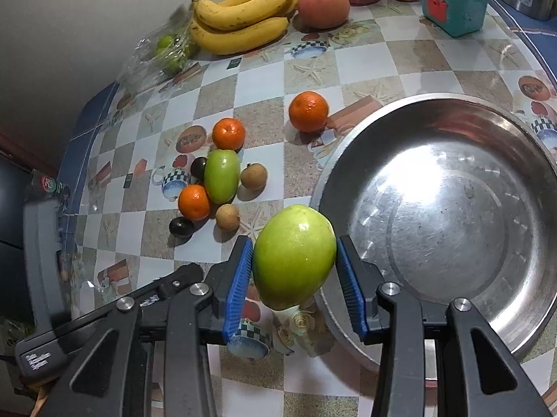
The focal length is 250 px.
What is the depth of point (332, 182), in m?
0.20
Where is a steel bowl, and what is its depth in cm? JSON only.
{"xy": [443, 191], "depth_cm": 18.7}
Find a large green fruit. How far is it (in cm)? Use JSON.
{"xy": [293, 257], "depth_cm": 10.4}
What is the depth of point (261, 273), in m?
0.11
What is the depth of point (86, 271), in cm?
30.6
